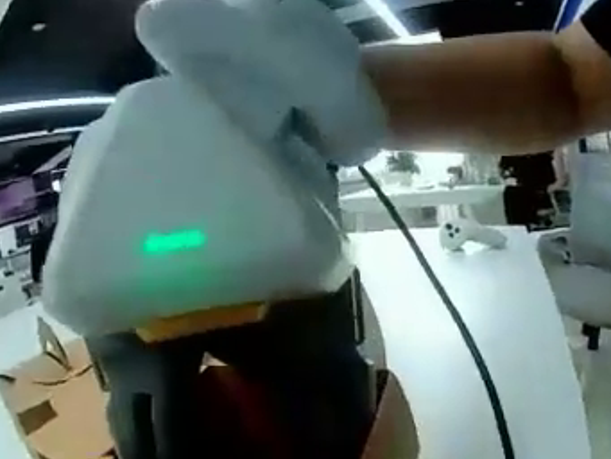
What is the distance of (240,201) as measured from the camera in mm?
65

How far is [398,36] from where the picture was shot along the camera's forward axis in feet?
13.478

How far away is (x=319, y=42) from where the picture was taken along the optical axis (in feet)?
0.230

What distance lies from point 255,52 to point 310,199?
3.1 cm

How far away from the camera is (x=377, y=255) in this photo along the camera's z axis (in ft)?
2.366

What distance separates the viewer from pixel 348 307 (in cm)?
13.1

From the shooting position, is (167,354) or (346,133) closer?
(346,133)

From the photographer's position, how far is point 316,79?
71 mm

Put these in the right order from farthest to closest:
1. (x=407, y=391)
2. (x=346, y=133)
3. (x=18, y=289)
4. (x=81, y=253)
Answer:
(x=18, y=289) → (x=407, y=391) → (x=346, y=133) → (x=81, y=253)

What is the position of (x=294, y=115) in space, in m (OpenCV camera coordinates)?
(-0.002, -0.023, 0.074)

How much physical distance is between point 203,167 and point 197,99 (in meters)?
0.015

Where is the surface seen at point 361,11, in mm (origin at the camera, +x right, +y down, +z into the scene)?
(698, -2417, 3640)

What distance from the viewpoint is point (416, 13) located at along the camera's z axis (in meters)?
3.825

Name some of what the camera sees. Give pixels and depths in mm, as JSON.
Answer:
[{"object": "white table", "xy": [486, 320], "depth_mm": 368}]

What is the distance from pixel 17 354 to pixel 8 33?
286.7cm

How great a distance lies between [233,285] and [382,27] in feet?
15.599

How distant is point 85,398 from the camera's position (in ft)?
0.515

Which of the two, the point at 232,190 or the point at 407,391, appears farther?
the point at 407,391
